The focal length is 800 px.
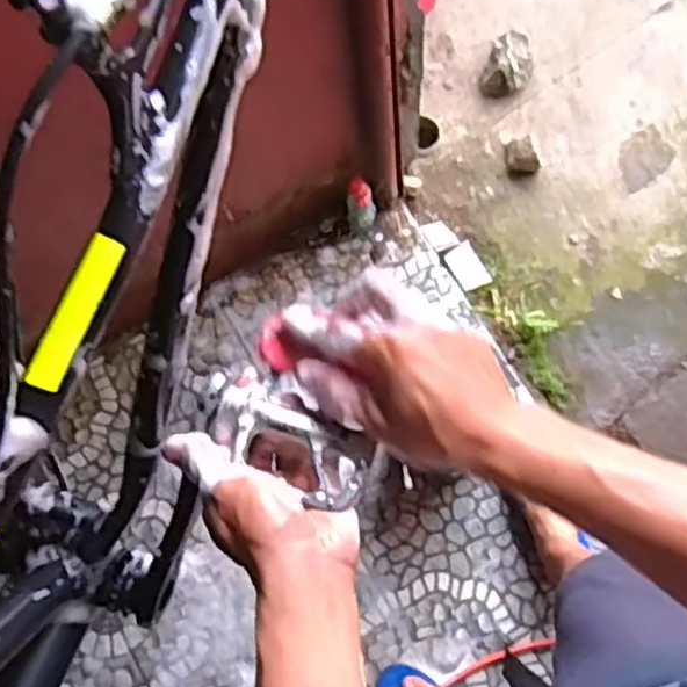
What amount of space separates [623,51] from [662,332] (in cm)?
62.1

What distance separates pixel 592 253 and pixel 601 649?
0.906 meters

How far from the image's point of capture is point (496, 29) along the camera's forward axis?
1647 mm

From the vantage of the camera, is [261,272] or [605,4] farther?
[605,4]

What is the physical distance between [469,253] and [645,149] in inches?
16.86

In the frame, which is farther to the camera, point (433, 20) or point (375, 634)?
point (433, 20)

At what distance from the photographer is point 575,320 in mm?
1466

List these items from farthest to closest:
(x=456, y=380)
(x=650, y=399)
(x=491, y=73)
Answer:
(x=491, y=73), (x=650, y=399), (x=456, y=380)

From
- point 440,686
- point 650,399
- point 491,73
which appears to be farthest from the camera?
point 491,73

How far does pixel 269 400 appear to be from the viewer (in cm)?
52.0

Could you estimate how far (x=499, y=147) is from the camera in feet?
5.146

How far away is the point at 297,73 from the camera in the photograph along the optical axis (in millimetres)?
1225

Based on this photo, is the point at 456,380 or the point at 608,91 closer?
the point at 456,380

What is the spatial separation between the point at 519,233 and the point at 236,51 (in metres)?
1.237

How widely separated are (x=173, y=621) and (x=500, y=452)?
1054mm

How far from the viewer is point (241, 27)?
34.6 cm

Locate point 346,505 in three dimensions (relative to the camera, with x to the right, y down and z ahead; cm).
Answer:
(0.2, 9.8, 48.7)

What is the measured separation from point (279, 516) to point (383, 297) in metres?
0.146

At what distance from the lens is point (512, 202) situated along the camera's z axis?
154.1 centimetres

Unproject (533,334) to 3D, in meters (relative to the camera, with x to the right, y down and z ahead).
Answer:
(0.351, -0.016, 1.452)

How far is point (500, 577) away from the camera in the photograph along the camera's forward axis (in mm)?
1325

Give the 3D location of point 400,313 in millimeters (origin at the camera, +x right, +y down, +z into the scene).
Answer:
(36, -19, 495)

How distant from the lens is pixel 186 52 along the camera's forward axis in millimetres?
315
